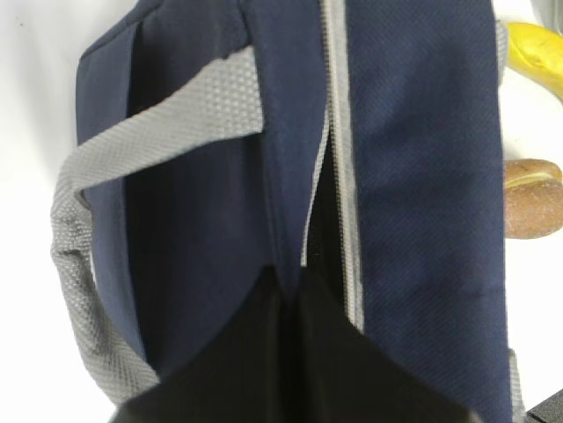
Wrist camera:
Prompt: The navy lunch bag at pixel x=421, y=132 farther than the spot at x=226, y=333 by in m?
Response: 0.03 m

Prompt: Estimate depth: the spot at x=84, y=19. Give it in m.
Response: 0.29 m

Prompt: Estimate how far from the lens the spot at x=288, y=273 is. Give it in m.
Response: 0.11 m

